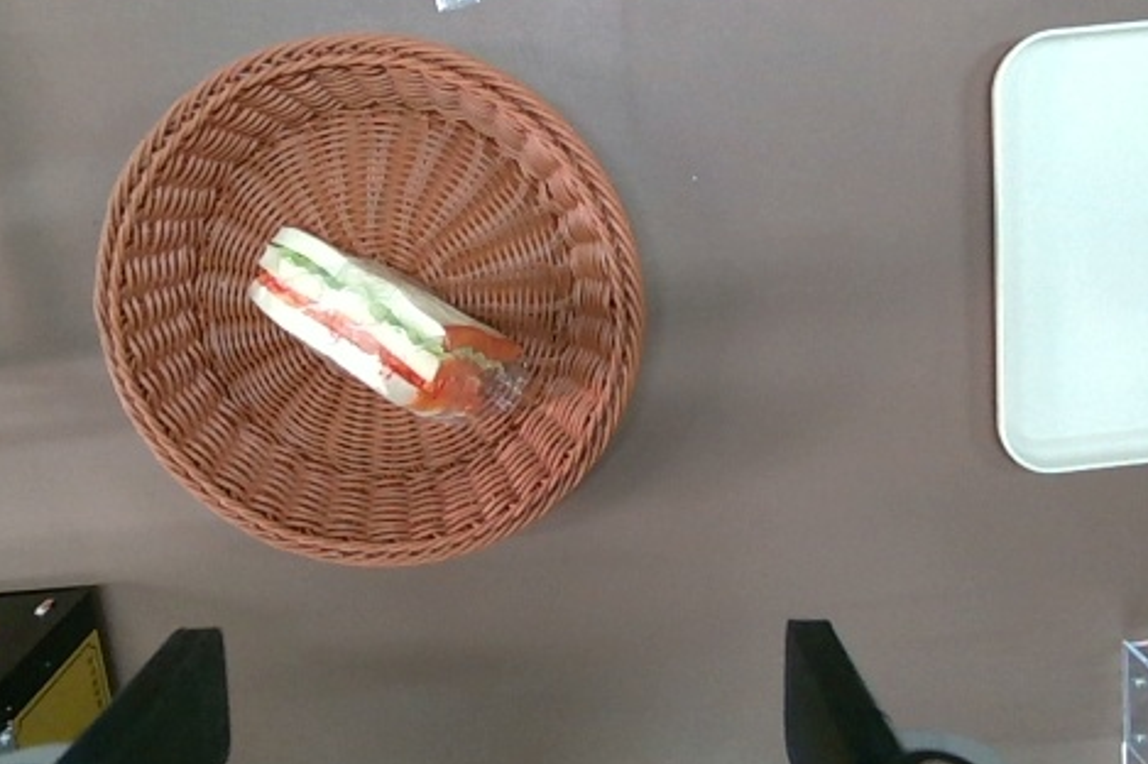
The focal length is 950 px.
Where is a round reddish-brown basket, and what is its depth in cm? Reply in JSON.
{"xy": [221, 471], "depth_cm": 54.0}
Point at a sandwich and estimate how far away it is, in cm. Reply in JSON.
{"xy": [387, 322], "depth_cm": 46.2}
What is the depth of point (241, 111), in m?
0.506
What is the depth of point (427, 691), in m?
0.614
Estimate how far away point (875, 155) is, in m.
0.551
